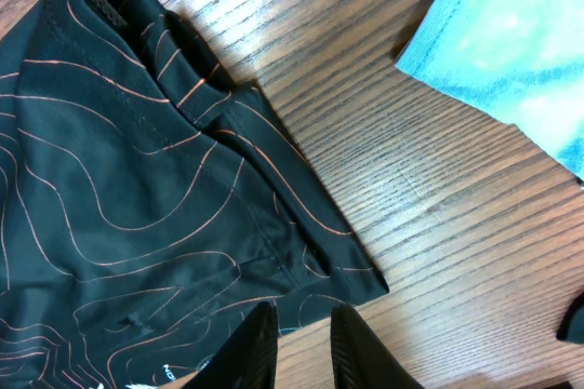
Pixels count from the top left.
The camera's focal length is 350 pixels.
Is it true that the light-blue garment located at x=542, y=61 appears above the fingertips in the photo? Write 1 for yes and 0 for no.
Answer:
1
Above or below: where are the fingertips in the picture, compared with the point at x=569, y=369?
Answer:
above
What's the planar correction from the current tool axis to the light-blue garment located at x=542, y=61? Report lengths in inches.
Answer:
right: 3.8, up: 2.4
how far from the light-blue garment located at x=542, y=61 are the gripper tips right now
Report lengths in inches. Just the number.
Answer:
5.4
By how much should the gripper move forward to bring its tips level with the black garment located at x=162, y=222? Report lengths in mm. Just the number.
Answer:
84
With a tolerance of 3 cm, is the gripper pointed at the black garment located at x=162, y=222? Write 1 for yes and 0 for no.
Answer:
0
